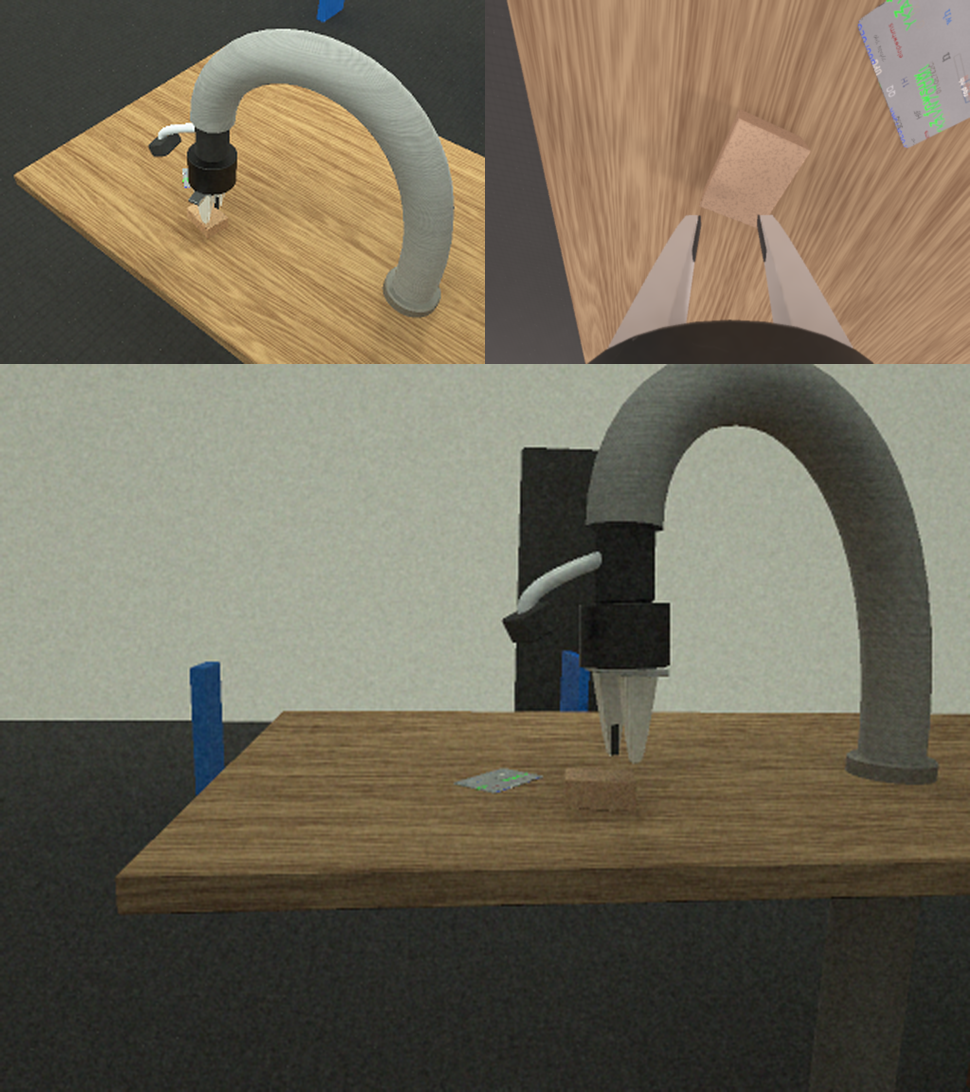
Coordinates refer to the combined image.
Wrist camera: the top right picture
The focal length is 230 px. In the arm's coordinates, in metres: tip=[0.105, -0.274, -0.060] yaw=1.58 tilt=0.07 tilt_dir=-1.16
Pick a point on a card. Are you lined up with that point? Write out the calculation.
Card: pixel (920, 63)
Spot straight below the gripper: (730, 203)
Error right in the picture ≈ 0.106 m
Error up in the picture ≈ 0.080 m
Picture right, in the arm's axes = (cos(yaw), sin(yaw)) = (cos(1.58), sin(1.58)) = (-0.009, 1.000)
Picture up, in the arm's axes = (-sin(yaw), cos(yaw)) = (-1.000, -0.009)
Move = error right × picture right + error up × picture up = 0.106 × (-0.009, 1.000) + 0.080 × (-1.000, -0.009) = (-0.081, 0.105) m
Goal = tip + move = (0.105, -0.274) + (-0.081, 0.105) = (0.024, -0.169) m
Length of the move = √((-0.081)² + 0.105²) = 0.133 m
Lined up (within 0.02 m)? 0.133 ≥ 0.02, so no
